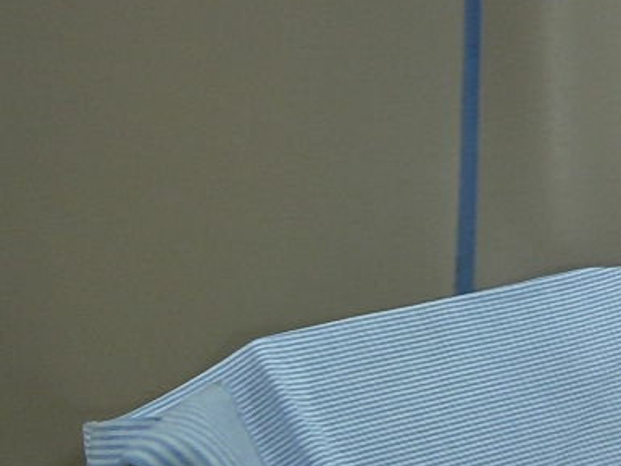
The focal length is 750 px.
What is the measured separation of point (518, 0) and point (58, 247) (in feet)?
1.02

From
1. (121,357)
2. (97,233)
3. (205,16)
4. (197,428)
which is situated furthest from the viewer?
(205,16)

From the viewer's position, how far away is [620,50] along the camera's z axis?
1.538ft

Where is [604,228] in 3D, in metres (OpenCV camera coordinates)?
(0.160, -0.003, 0.410)

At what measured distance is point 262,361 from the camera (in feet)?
1.12

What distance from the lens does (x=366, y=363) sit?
350 mm

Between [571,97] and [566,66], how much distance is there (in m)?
0.02

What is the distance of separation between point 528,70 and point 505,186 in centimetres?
8.3

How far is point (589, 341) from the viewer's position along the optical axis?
378 millimetres

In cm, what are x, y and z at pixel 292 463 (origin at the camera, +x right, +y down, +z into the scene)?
(-0.8, 10.1, 32.4)

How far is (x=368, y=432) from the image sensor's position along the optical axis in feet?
1.10

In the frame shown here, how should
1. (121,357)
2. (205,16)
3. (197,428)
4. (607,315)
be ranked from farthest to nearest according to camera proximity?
(205,16), (607,315), (121,357), (197,428)

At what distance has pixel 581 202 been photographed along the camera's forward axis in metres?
0.41

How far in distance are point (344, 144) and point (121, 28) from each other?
5.20 inches

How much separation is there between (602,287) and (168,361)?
227 millimetres

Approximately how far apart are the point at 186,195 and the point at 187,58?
0.08 meters

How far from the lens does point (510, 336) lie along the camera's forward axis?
1.217ft

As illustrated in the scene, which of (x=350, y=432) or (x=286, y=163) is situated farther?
(x=286, y=163)

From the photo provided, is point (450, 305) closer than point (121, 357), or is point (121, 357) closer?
point (121, 357)

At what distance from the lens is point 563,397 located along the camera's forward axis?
362mm

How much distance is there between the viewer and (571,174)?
42.2cm

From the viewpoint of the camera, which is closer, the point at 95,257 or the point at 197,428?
the point at 197,428

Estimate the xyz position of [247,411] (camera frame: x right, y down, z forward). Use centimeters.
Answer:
(-2.8, 8.0, 32.9)
